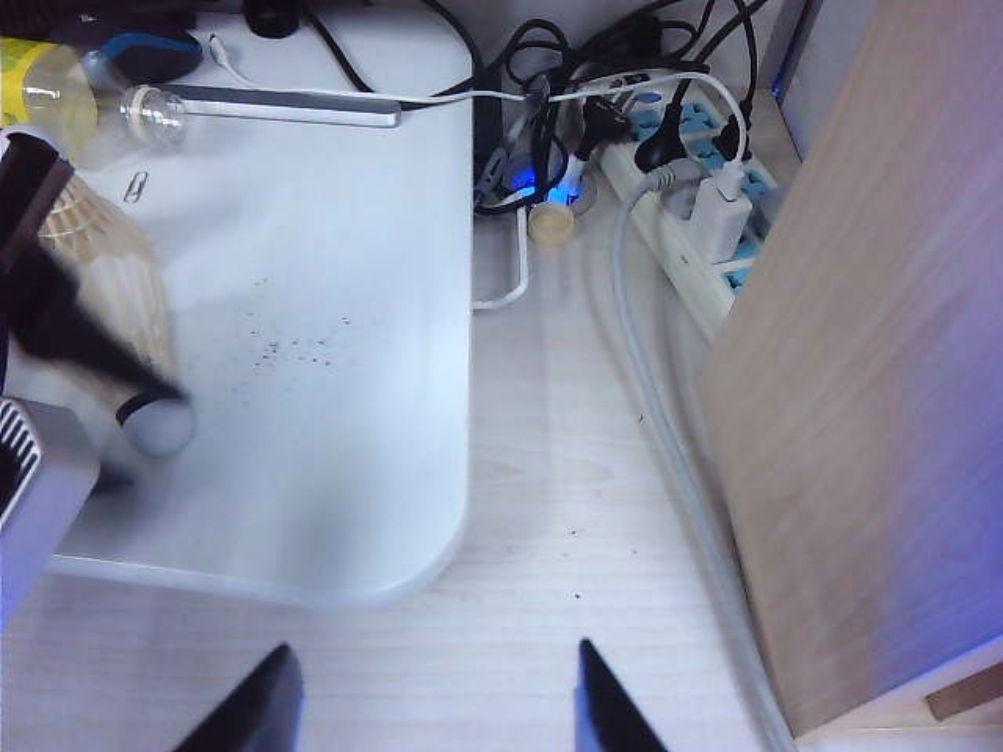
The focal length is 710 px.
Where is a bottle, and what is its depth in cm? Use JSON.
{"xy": [99, 116], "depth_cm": 43.5}
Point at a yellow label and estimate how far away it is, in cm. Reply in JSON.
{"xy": [19, 54], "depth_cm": 39.0}
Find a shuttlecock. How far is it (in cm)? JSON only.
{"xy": [91, 235], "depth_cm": 33.4}
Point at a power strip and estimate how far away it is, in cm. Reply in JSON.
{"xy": [709, 289], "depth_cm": 43.7}
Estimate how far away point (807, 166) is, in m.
0.301
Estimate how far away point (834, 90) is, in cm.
53.0
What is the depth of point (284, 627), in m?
0.331
